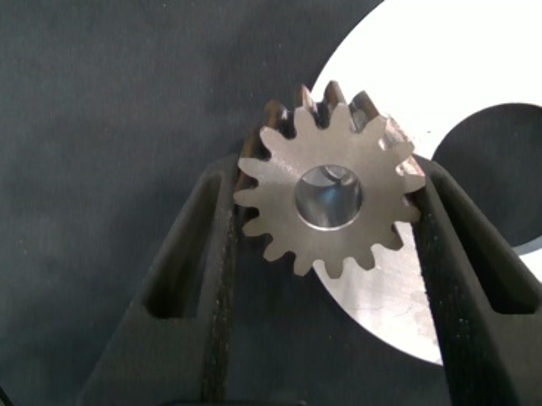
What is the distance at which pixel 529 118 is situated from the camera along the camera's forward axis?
5.93 inches

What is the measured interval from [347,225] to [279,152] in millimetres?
23

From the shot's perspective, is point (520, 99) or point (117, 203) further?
point (117, 203)

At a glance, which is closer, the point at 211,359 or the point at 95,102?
the point at 211,359

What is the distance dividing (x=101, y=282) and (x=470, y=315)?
0.147m

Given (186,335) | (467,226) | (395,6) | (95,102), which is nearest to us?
(186,335)

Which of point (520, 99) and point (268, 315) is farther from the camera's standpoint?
point (268, 315)

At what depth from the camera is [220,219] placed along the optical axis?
0.099 meters

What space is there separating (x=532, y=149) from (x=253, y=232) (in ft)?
0.334

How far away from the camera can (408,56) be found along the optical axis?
14.3 cm

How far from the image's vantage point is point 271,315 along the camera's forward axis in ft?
0.601

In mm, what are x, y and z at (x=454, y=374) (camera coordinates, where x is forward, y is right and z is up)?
(90, 34, -32)

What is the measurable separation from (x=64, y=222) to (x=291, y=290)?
3.51 inches

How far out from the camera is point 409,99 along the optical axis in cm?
14.7

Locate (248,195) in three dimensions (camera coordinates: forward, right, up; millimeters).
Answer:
(105, -5, 2)

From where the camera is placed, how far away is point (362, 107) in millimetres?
110

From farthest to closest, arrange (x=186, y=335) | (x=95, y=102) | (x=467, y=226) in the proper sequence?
(x=95, y=102)
(x=467, y=226)
(x=186, y=335)

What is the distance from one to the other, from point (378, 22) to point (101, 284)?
0.138m

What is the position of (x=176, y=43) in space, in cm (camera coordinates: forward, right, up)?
(15.7, -3.1, 5.3)

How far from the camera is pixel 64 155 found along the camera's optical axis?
17.3 centimetres

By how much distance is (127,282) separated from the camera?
7.34 inches

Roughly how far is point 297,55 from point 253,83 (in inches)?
0.67

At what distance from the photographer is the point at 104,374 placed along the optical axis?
0.069 m
